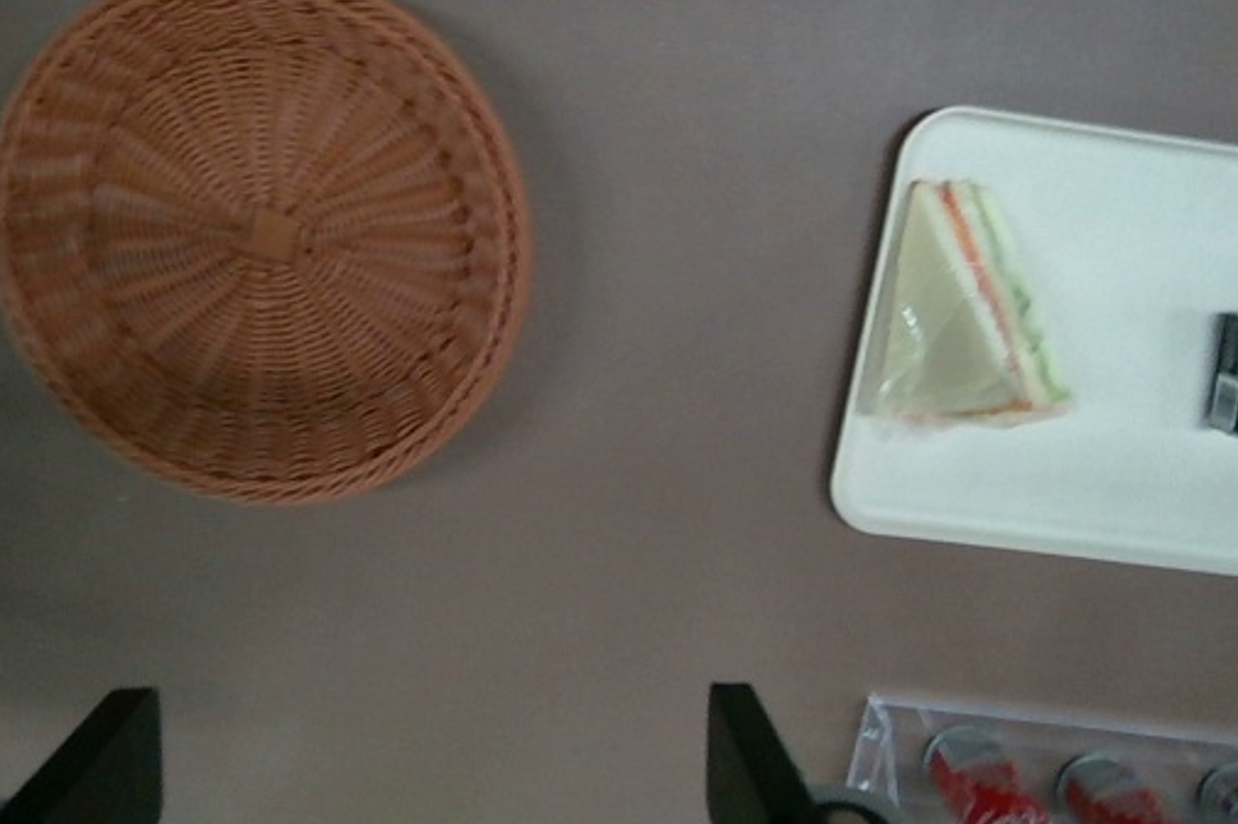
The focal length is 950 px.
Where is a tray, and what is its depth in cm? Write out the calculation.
Position in the image: (1148, 508)
Edges: (1084, 556), (1134, 132)
Apparent span = sqrt((1134 - 1084)^2 + (556 - 132)^2) = 427 px
Physical span: about 26.9 cm
Depth = focal length * physical span / apparent span = 950 * 26.9 / 427 = 59.8 cm
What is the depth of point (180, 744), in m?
0.64
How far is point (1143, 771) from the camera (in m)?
0.65
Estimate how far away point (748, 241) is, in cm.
56.8
